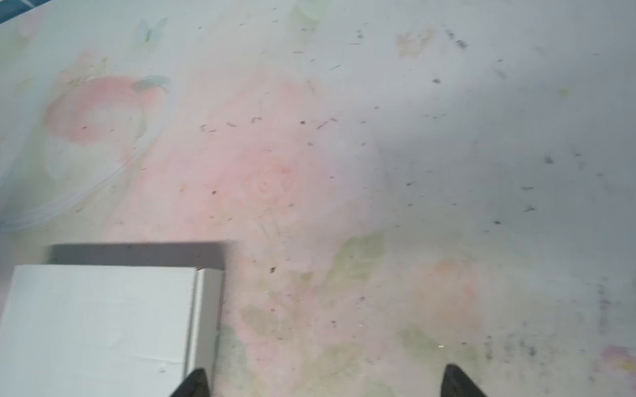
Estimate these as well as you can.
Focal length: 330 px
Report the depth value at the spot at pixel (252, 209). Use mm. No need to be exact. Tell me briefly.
Its depth is about 272 millimetres.
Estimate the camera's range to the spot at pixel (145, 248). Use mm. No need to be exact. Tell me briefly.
Close to 300 millimetres.
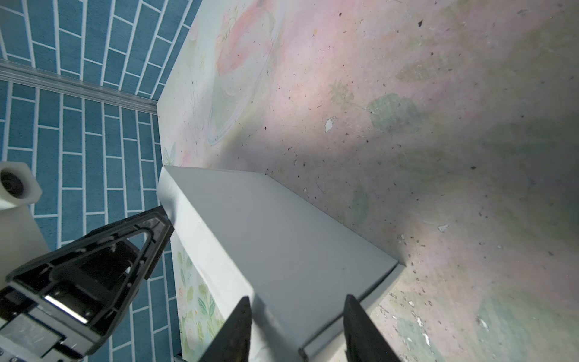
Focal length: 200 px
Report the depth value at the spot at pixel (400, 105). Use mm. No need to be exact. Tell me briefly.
Its depth is about 175 millimetres.
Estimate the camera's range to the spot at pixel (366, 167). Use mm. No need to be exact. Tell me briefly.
Close to 195 millimetres.
